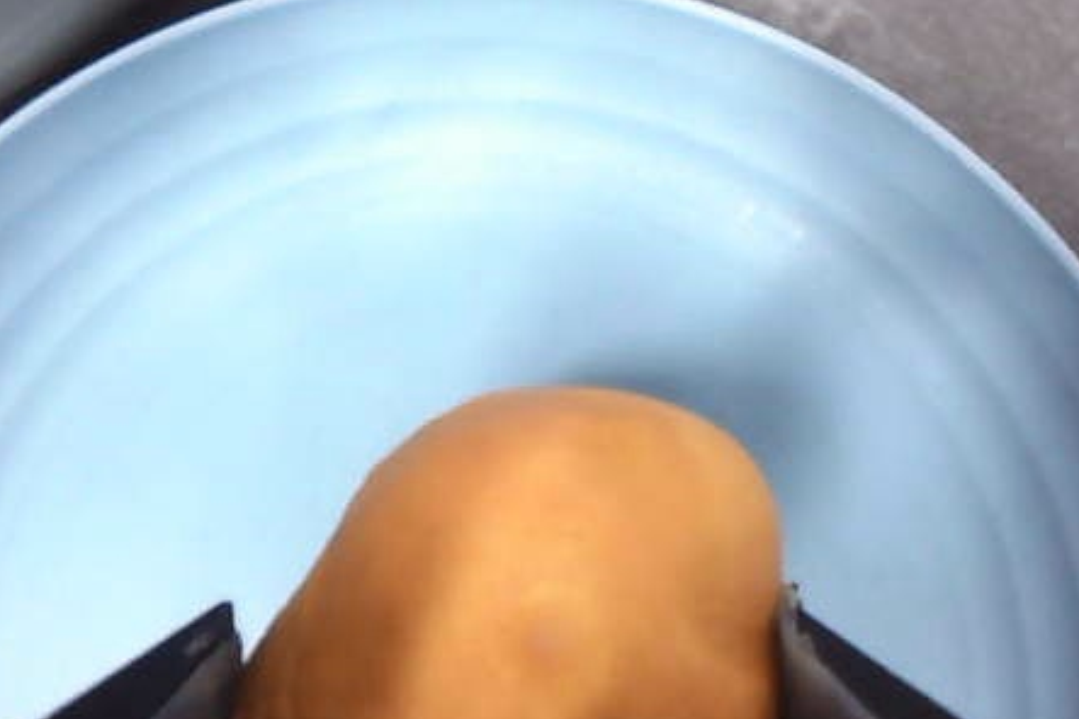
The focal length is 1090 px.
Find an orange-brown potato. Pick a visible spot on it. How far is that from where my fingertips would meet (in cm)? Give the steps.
Where the fingertips would meet: pixel (499, 633), depth ≈ 13.4 cm
Orange-brown potato: pixel (511, 693), depth ≈ 10.6 cm
Ahead = object depth − fingertip depth = 10.6 − 13.4 = -2.8 cm
Right of the fingertips ≈ 0.1 cm
Down from the fingertips ≈ 0.0 cm
Total distance = √(ahead² + right² + down²) = √((-2.8)² + 0.1² + 0.0²) = 2.8 cm
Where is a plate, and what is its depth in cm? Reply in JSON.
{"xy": [95, 399], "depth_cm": 17.2}
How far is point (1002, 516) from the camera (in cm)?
16.0
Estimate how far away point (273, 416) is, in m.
0.17
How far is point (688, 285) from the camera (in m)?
0.17
